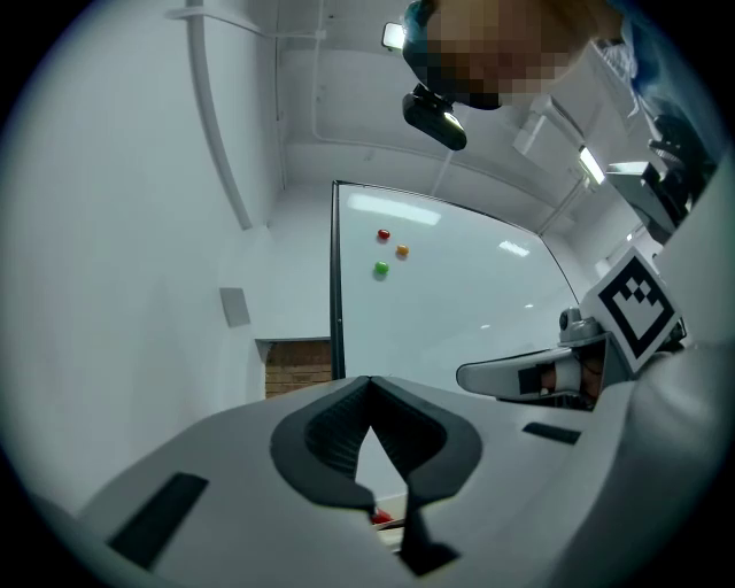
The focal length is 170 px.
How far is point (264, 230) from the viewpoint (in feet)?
3.461

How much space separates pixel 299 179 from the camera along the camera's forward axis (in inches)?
63.58

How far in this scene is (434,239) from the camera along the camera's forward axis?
0.435 metres

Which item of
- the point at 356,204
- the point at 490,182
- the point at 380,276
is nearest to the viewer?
the point at 380,276

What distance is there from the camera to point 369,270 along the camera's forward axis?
338 millimetres

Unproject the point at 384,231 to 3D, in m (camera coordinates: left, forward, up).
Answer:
(-0.039, 0.391, 0.146)

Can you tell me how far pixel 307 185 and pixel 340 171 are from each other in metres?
0.387

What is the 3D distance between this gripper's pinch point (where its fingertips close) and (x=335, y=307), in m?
0.188

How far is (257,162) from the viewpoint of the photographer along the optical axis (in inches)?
37.55

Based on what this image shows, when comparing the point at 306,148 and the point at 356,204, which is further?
the point at 306,148

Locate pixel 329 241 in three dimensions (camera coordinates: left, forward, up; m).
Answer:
(0.302, 1.309, 0.409)

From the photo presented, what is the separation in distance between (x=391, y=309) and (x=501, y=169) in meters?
2.755

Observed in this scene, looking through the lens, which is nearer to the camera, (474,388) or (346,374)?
(474,388)

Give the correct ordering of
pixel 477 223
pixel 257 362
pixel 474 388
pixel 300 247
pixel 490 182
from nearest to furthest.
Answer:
pixel 474 388
pixel 477 223
pixel 257 362
pixel 300 247
pixel 490 182

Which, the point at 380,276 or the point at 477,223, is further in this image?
the point at 477,223

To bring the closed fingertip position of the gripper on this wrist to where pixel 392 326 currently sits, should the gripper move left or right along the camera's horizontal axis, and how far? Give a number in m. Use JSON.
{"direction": "right", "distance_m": 0.034}

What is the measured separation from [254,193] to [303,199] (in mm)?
594

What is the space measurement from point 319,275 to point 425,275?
92.2 cm

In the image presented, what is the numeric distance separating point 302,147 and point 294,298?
1486 mm

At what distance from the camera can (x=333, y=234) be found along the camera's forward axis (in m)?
0.365

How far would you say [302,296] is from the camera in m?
1.068

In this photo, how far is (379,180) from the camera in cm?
174.7

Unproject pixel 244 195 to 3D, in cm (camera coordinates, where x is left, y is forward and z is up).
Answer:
(78.0, 87.2, 62.0)

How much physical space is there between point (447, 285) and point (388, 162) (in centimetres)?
182.0

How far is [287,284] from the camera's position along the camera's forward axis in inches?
42.76

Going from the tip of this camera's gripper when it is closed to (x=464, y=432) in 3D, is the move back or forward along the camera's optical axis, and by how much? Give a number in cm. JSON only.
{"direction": "back", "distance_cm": 6.7}

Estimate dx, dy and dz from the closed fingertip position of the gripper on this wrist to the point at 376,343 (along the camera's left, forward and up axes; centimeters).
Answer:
(-0.6, 16.1, -2.7)
